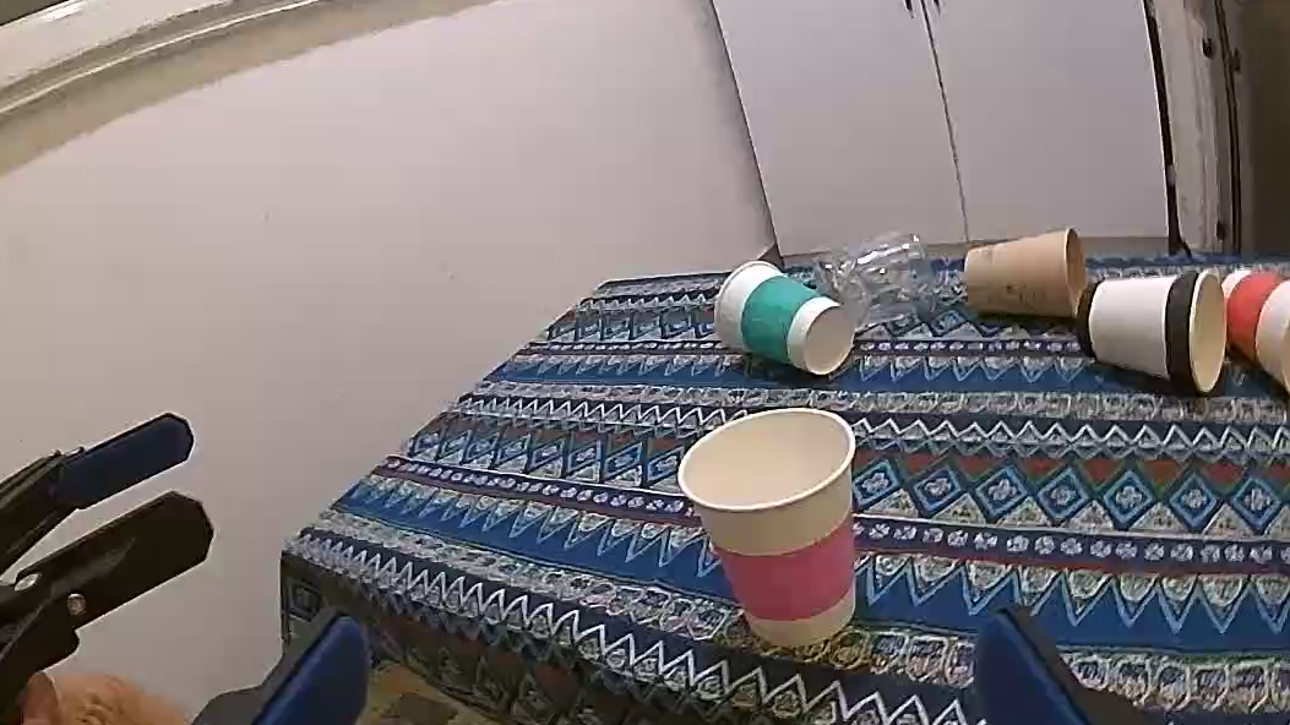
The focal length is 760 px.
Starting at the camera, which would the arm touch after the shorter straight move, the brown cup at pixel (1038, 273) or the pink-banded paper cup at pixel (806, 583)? the pink-banded paper cup
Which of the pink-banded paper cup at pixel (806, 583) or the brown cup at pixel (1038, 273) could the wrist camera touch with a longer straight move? the brown cup
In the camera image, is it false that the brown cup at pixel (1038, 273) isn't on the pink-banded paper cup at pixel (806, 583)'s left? no
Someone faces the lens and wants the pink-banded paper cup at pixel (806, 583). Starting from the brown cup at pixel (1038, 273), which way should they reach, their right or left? right
